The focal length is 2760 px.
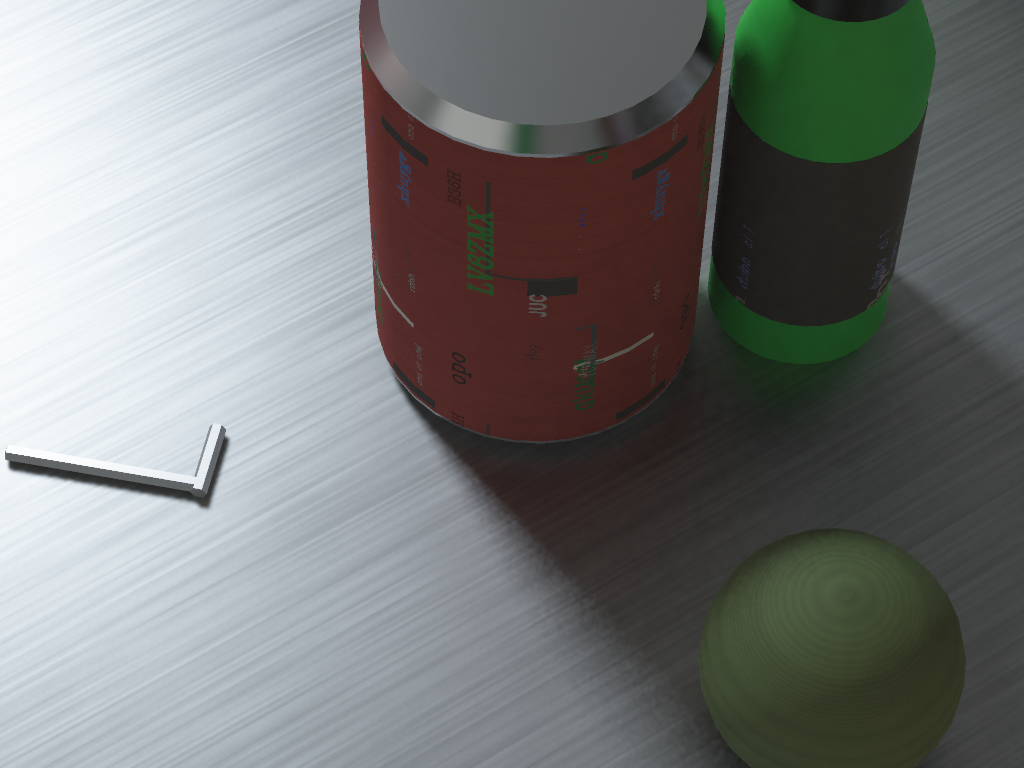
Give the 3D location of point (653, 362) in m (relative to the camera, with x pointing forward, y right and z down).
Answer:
(0.613, 0.031, -0.005)

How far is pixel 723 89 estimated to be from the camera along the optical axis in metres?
0.685

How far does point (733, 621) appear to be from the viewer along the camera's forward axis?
1.802ft

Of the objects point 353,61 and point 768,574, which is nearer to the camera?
point 768,574

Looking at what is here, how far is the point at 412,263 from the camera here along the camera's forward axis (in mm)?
584

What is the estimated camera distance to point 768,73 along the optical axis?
0.568 meters

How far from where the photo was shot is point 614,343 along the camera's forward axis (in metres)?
0.595

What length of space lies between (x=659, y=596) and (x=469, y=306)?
0.078 meters

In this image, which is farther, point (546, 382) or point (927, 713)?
point (546, 382)

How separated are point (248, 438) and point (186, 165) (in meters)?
0.082

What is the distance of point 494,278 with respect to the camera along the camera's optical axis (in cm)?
57.2

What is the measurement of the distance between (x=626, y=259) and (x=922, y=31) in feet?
0.252

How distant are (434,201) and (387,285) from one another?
4.9cm

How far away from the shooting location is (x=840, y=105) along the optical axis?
0.565 meters

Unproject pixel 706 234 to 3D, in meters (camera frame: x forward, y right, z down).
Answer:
(0.660, 0.046, -0.036)

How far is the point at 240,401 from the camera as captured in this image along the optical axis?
63.1 centimetres

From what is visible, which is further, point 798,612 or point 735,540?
point 735,540
